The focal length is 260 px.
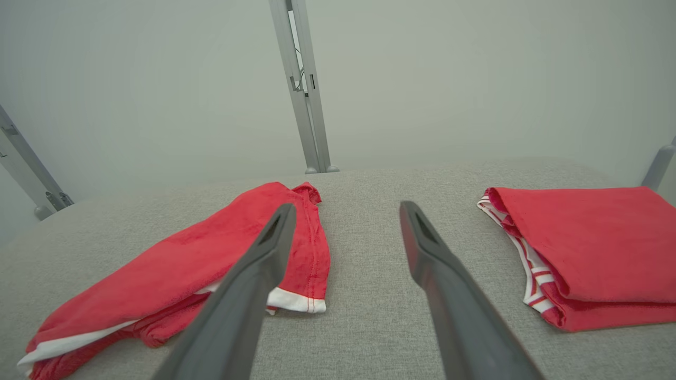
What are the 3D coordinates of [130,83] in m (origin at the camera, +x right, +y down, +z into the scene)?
(-0.585, -0.299, 0.716)

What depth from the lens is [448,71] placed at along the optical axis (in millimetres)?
633

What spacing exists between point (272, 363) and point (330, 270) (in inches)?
3.87

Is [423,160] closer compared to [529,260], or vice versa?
[529,260]

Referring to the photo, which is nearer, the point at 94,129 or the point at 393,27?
the point at 393,27

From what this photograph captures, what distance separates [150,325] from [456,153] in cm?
75.4

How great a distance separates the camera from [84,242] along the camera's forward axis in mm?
387

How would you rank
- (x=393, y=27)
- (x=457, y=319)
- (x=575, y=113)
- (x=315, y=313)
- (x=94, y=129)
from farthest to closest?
(x=94, y=129)
(x=575, y=113)
(x=393, y=27)
(x=315, y=313)
(x=457, y=319)

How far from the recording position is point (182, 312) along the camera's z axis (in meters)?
0.220

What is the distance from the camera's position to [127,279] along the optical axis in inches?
9.14

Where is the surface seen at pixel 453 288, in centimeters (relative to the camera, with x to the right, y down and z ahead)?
(3.1, 2.7, 6.9)

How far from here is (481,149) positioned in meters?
0.727

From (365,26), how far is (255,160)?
47.8 centimetres

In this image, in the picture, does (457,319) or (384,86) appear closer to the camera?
(457,319)

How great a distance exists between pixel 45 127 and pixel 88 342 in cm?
102.7

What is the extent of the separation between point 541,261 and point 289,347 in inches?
9.45

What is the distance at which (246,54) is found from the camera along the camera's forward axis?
65.4 centimetres

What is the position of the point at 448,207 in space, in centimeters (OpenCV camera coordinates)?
(14.6, 2.4, 34.5)

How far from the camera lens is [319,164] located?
2.633 feet

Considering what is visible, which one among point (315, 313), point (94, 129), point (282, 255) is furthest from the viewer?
point (94, 129)

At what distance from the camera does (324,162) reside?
0.795 metres

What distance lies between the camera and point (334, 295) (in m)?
0.252

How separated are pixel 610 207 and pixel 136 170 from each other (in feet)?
3.780
